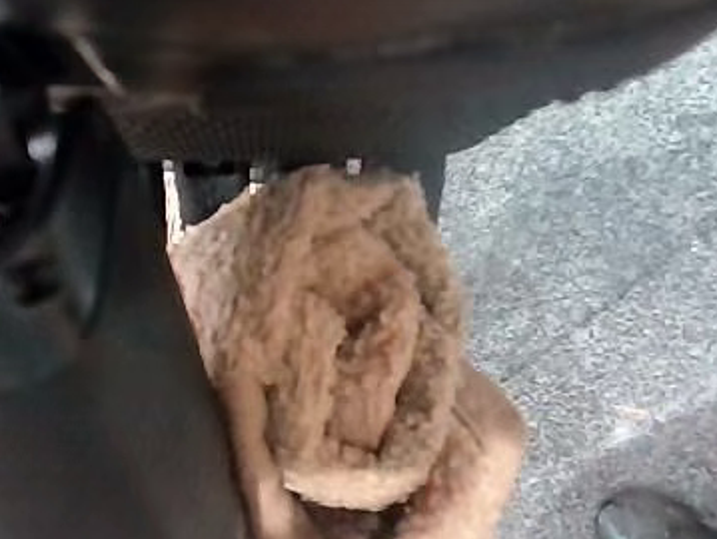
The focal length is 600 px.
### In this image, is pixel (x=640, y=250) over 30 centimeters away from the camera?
Yes

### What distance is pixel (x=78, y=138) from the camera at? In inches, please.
2.1

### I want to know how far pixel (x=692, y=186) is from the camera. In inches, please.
19.1

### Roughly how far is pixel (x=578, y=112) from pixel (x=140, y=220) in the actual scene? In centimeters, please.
51.2

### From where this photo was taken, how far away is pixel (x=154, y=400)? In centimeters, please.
6.2

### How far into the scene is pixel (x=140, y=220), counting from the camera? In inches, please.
2.4

